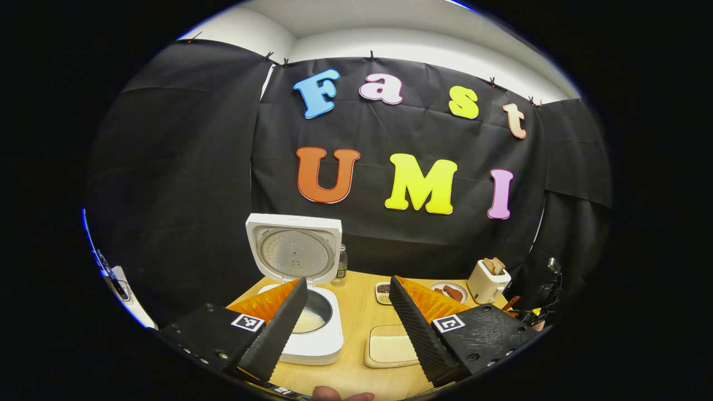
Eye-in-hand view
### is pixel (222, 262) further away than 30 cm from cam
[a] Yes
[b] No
[a]

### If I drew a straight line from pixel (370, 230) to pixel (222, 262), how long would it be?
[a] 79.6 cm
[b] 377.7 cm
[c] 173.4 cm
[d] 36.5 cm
[a]

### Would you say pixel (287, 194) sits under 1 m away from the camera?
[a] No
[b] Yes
[b]

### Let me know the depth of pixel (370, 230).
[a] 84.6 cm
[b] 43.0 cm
[a]

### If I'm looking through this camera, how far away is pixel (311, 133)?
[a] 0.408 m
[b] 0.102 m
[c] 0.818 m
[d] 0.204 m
[c]

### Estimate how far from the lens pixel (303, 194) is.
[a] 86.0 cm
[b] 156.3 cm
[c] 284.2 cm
[a]

